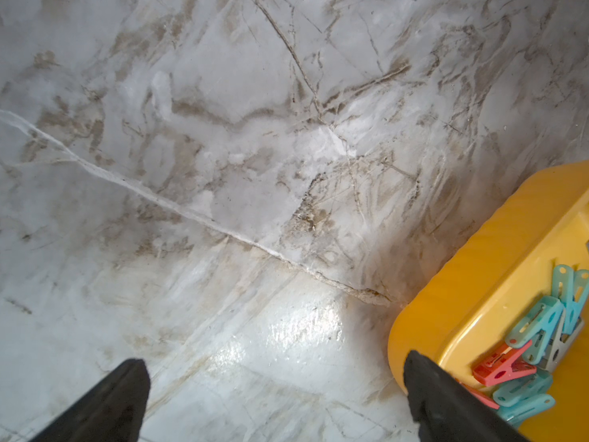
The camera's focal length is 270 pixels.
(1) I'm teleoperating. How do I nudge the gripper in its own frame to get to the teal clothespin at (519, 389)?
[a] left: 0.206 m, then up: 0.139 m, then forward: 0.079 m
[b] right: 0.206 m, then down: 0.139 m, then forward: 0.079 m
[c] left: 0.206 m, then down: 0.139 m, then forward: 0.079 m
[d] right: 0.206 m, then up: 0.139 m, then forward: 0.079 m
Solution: b
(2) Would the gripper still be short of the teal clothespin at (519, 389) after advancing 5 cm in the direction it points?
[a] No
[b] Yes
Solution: b
